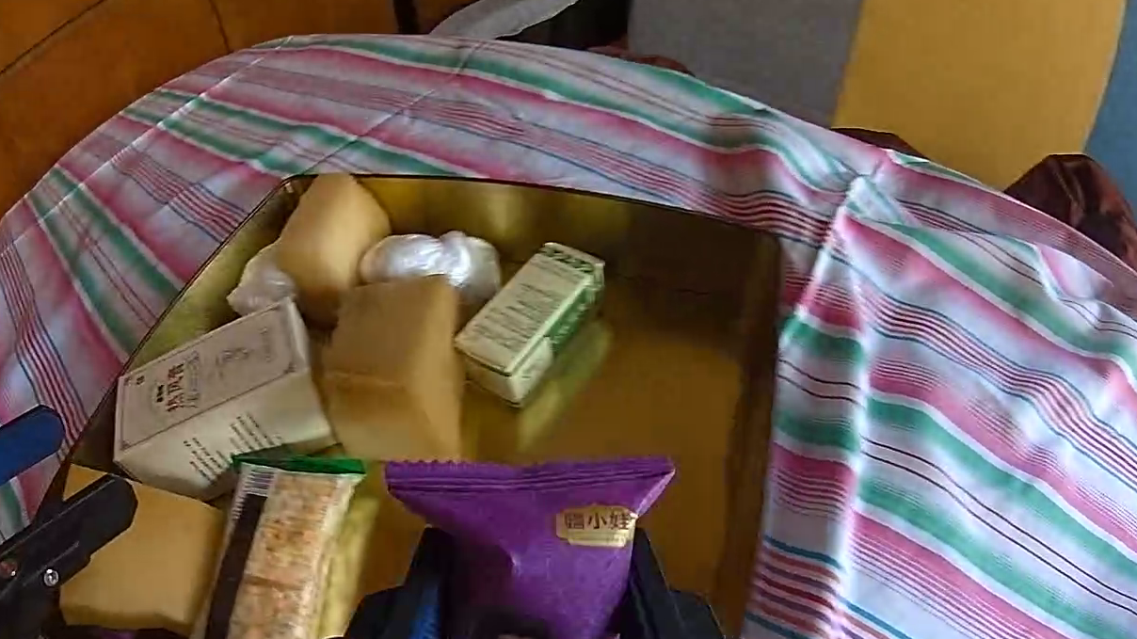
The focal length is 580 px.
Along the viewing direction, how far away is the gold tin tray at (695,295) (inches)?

10.8 inches

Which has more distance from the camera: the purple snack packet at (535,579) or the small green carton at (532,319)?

The small green carton

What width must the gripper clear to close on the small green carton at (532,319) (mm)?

37 millimetres

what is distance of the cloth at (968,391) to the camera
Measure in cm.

22.8 centimetres

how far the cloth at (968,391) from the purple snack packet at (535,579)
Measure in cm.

25.6 centimetres

